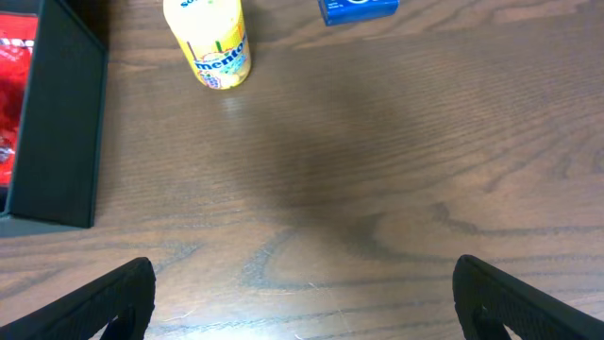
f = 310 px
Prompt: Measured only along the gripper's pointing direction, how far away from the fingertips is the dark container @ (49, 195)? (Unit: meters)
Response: 0.115 meters

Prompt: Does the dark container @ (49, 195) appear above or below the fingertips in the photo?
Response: above

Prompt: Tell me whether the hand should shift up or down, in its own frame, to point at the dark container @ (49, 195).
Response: down

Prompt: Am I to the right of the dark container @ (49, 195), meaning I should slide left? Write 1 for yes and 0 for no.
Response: 1

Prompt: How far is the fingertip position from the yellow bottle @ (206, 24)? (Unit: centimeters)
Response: 19.7 centimeters

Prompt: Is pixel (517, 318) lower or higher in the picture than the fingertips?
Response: lower

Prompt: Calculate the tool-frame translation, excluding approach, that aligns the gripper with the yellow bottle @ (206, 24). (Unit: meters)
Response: left: 0.068 meters, then up: 0.075 meters

